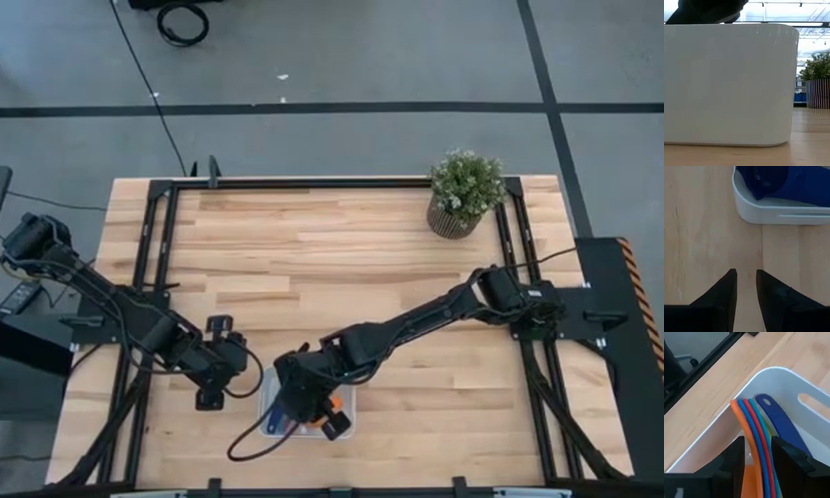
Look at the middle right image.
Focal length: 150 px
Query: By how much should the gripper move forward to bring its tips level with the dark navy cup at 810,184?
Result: Estimated 7.4 centimetres.
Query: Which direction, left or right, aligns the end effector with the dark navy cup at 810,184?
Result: My answer: right.
